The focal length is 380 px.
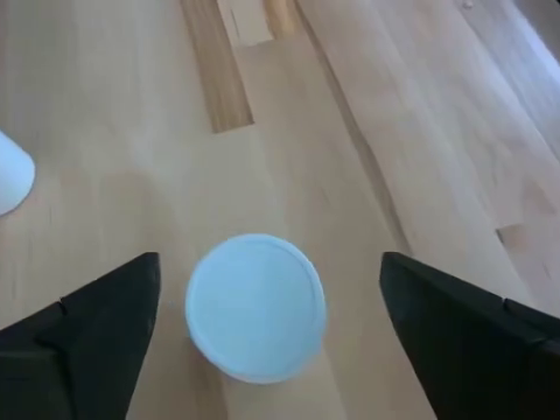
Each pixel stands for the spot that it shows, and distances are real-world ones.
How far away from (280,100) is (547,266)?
0.476 feet

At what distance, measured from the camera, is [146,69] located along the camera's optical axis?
21.4 centimetres

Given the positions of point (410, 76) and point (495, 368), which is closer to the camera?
point (495, 368)

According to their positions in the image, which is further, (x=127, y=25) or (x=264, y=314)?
(x=127, y=25)

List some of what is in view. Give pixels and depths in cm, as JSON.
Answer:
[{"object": "upright bottle", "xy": [256, 306], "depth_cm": 9.6}]

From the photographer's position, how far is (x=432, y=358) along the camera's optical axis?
88mm

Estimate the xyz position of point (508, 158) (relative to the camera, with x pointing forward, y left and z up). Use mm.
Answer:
(194, -110, 25)

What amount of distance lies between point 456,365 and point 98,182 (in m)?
0.172

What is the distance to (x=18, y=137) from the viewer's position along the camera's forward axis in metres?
0.196

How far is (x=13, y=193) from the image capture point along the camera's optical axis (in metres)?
0.172

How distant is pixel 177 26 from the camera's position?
22.7 centimetres

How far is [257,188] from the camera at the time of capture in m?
0.186

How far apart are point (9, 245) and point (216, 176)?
10.6 cm

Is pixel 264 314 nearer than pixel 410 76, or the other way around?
pixel 264 314

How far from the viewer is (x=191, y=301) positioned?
9.6cm

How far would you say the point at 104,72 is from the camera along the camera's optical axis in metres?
0.213

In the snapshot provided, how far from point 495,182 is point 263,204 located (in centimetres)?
11.0

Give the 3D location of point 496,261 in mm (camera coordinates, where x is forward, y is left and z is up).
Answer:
(174, -93, -23)
